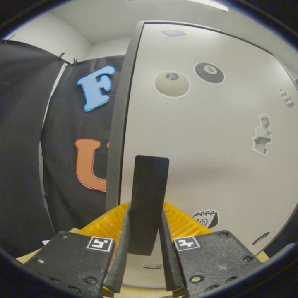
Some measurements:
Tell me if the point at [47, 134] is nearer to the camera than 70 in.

yep

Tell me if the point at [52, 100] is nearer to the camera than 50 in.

yep

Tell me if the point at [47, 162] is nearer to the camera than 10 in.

nope

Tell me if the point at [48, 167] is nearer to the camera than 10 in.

nope

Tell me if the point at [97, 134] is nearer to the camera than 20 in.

nope

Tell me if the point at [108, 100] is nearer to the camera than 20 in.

nope

